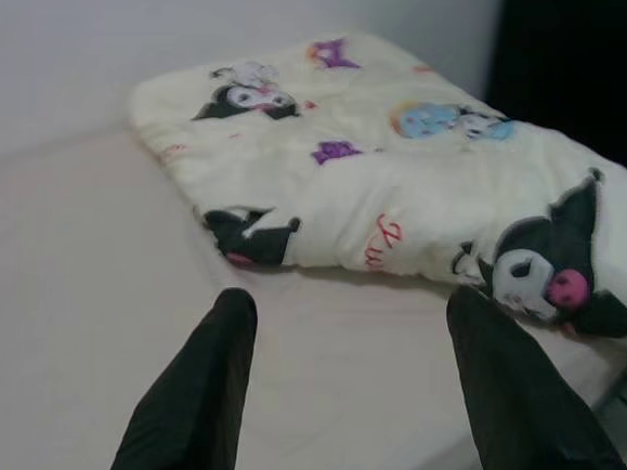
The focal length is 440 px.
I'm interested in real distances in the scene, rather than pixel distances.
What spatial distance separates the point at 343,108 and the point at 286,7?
1.007ft

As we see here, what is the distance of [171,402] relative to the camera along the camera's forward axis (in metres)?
0.07

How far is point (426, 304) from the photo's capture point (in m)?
0.54

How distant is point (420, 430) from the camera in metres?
0.44

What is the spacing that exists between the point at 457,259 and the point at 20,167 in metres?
0.81

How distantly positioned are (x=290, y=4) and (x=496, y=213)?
719mm

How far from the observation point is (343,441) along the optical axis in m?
0.44

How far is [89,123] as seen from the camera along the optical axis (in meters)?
0.90

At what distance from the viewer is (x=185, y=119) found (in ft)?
2.67

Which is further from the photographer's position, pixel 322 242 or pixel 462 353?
pixel 322 242

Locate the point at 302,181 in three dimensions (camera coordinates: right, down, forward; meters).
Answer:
(-0.016, -0.080, 0.660)

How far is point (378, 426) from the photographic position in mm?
446

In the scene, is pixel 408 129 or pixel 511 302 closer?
pixel 511 302

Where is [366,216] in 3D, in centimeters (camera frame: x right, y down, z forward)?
(6.2, -2.2, 52.0)

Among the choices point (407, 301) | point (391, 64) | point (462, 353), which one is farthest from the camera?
point (391, 64)

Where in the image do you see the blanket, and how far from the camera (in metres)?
(401, 185), 0.518 metres

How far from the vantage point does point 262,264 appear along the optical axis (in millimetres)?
605

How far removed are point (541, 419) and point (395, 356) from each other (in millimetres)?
448
